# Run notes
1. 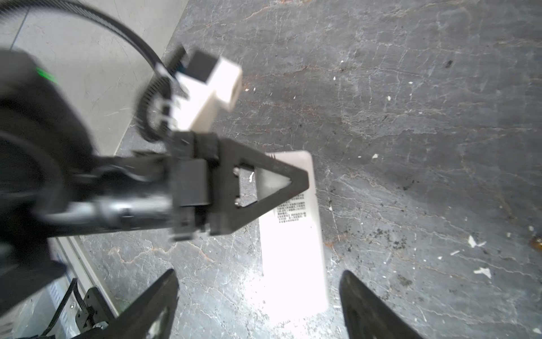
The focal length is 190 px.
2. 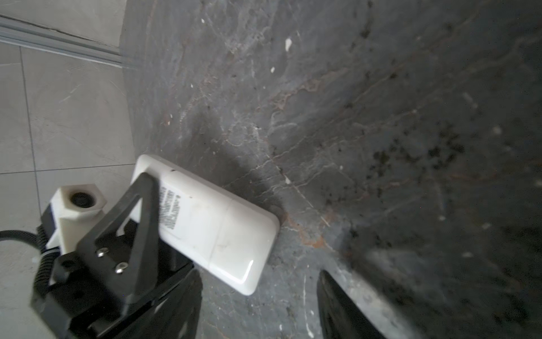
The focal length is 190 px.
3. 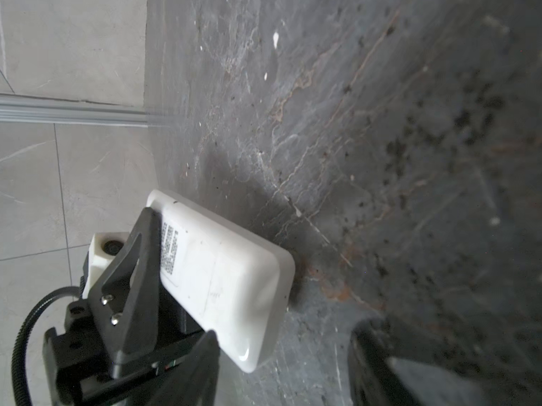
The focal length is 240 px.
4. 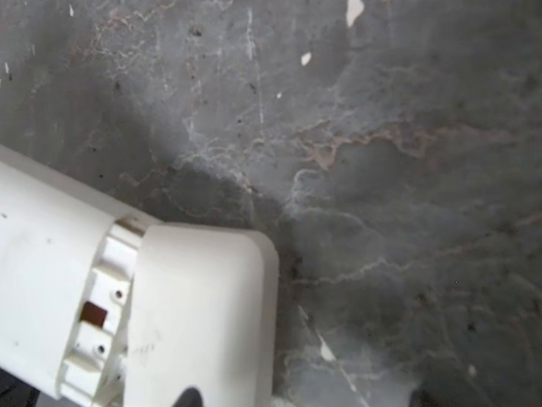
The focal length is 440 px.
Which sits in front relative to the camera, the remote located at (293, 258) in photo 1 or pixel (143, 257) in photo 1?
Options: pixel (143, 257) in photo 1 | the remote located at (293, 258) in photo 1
the remote located at (293, 258) in photo 1
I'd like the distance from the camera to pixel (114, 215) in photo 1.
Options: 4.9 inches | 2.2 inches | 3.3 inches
4.9 inches
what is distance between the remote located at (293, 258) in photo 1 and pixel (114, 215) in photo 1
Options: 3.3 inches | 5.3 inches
5.3 inches
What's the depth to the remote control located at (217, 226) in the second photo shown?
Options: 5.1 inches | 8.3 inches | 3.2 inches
5.1 inches
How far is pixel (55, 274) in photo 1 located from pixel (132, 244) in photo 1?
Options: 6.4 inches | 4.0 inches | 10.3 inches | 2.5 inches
10.3 inches
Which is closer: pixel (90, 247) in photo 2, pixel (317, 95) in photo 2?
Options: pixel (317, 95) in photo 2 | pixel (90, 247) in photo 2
pixel (317, 95) in photo 2
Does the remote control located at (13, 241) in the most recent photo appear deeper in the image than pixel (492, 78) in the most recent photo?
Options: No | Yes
Yes
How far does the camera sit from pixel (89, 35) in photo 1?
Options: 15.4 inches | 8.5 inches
15.4 inches
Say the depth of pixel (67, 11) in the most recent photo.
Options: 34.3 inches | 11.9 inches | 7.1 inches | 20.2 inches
7.1 inches
